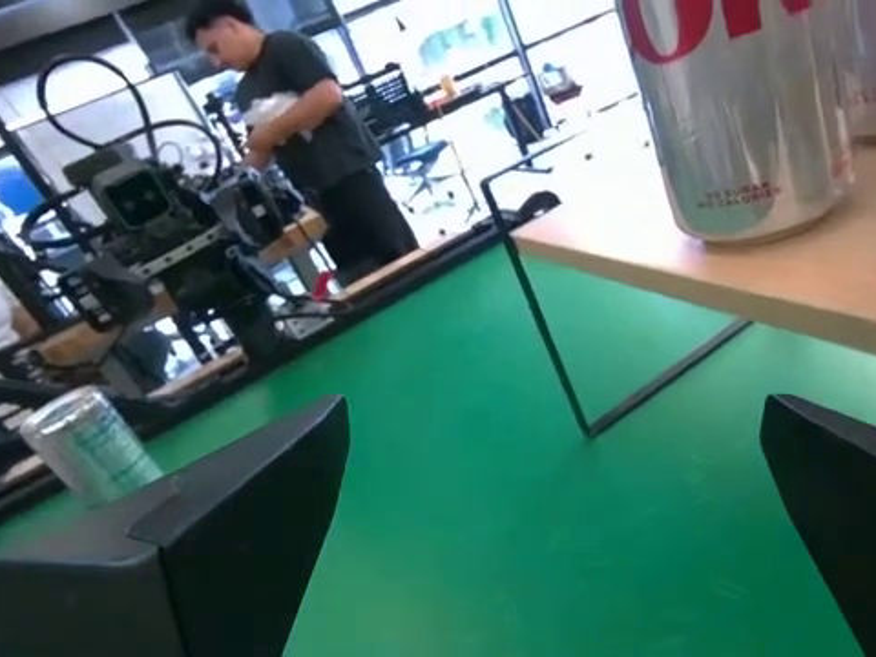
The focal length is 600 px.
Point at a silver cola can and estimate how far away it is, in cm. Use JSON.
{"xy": [732, 55], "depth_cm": 17.2}
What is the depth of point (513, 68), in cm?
305.6
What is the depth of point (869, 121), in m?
0.241
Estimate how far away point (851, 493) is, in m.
0.084
